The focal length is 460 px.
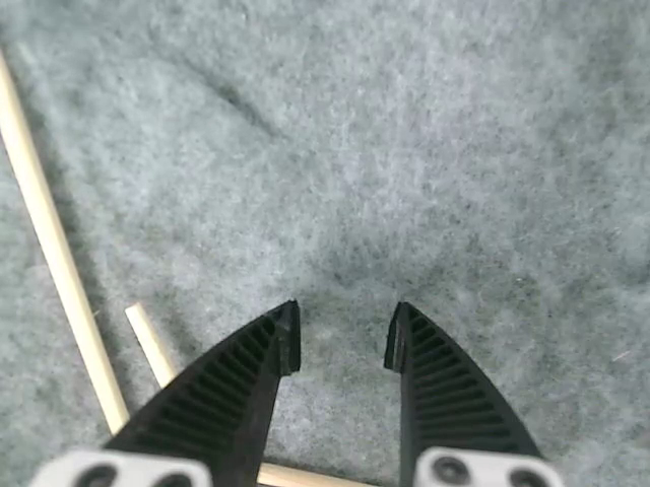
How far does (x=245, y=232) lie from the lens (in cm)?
12.5

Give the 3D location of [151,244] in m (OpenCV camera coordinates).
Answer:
(-0.045, 0.001, 0.125)

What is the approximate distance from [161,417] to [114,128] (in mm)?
75

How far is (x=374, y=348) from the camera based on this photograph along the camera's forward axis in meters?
0.132

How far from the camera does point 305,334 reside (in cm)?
13.1

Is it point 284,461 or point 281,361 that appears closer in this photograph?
point 281,361

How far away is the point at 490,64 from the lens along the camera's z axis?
0.388 ft

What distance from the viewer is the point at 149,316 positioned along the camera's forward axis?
129 millimetres

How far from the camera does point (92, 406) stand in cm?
13.4

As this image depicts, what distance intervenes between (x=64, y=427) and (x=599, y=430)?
0.520 ft

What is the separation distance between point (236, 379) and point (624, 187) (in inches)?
4.45

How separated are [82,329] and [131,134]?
54 millimetres

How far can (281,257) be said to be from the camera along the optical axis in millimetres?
126

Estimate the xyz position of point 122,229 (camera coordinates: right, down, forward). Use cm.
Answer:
(-5.3, -0.2, 12.4)

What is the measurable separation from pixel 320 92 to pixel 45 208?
77mm

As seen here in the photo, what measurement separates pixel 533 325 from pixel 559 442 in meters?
0.039

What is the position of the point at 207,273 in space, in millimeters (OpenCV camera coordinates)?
(-31, 10, 127)

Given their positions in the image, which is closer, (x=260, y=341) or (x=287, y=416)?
(x=260, y=341)

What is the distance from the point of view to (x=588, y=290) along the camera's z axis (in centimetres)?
13.1

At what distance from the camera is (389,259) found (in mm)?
127
